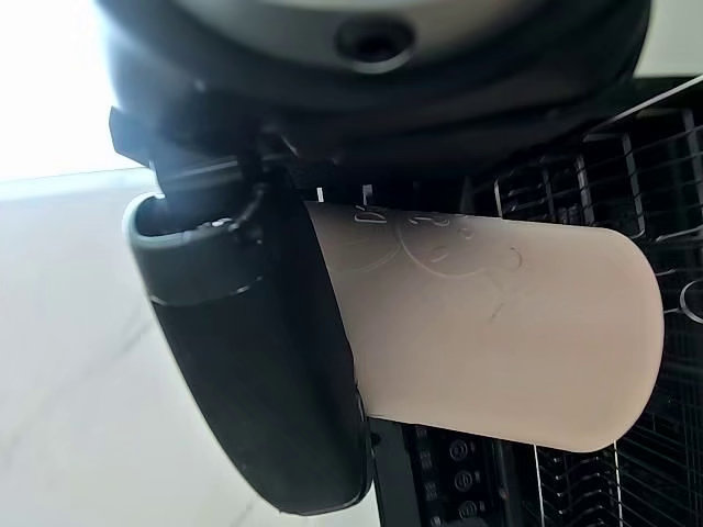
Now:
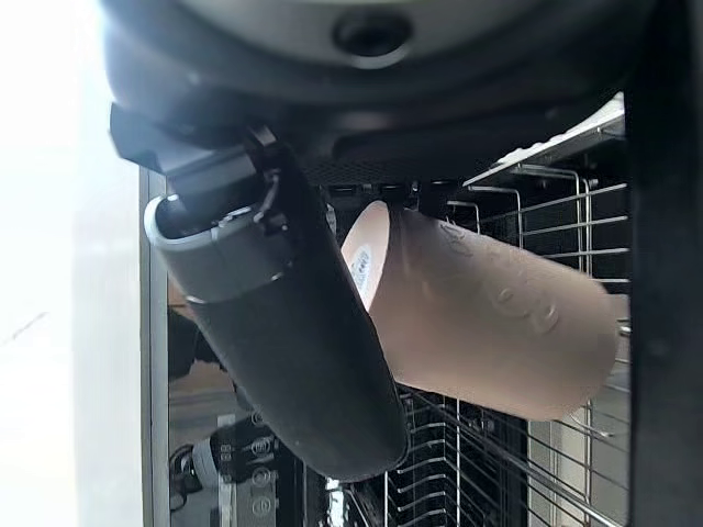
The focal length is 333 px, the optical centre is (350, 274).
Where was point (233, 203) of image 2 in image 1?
on the gripper
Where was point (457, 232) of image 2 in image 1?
moved
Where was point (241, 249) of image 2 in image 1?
moved
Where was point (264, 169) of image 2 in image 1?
on the gripper
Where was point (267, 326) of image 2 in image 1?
on the gripper
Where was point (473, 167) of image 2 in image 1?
on the gripper
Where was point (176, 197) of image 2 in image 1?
on the gripper
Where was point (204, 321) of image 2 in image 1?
on the gripper
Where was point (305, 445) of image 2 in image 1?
on the gripper
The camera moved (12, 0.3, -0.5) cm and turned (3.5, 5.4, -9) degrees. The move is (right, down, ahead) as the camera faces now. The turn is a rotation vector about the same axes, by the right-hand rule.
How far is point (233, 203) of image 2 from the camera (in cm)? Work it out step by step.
Match in image 1: it moves with the camera, so can't triangulate
Estimated depth ≈ 5.7 cm
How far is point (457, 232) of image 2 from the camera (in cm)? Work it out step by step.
Match in image 1: it moved, so can't triangulate
Estimated depth ≈ 10.8 cm
